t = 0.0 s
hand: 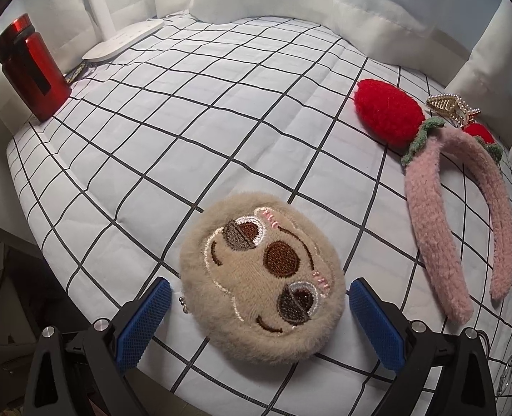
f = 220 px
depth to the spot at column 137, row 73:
19.5 centimetres
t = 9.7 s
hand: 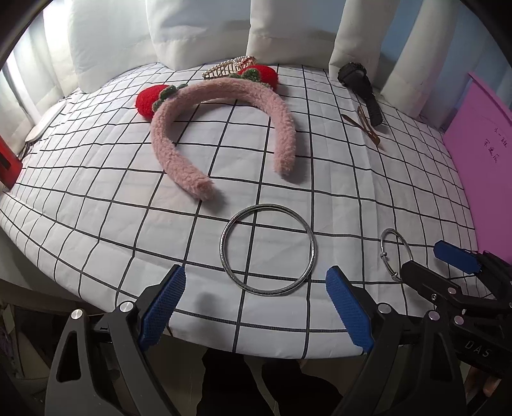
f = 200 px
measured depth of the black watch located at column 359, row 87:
22.8 centimetres
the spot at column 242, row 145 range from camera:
18.8 centimetres
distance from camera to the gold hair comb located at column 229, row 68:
24.5 centimetres
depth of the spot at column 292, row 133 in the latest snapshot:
16.8 centimetres
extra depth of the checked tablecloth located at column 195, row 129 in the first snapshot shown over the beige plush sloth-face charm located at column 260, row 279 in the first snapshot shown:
7.8 centimetres
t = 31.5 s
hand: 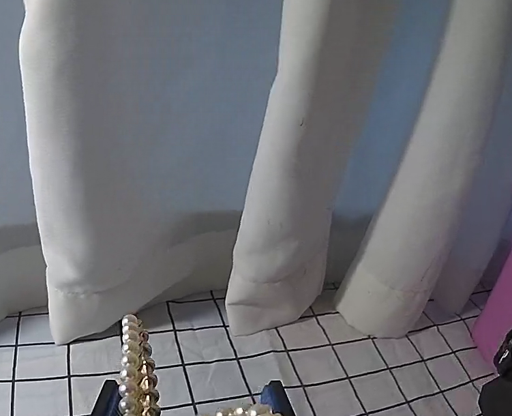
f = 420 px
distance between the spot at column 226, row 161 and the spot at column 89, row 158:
10.2 centimetres
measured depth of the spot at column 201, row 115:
24.4 centimetres
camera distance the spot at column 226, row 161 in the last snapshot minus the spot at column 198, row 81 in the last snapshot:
4.5 centimetres
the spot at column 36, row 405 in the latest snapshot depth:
23.8 centimetres
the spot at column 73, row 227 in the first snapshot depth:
11.5 centimetres
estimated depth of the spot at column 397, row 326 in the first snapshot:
6.2 centimetres
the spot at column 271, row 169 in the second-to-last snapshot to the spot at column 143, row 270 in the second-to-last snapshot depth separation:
4.9 centimetres
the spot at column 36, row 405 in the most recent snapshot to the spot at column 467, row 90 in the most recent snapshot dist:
38.1 centimetres
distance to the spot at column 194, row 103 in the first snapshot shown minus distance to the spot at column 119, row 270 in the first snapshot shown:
5.7 centimetres
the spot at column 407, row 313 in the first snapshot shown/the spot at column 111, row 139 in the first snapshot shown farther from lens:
the spot at column 111, row 139 in the first snapshot shown
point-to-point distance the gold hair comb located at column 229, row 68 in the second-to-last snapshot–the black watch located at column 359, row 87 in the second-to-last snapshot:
20.8 centimetres
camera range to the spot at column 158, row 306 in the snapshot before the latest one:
7.7 centimetres
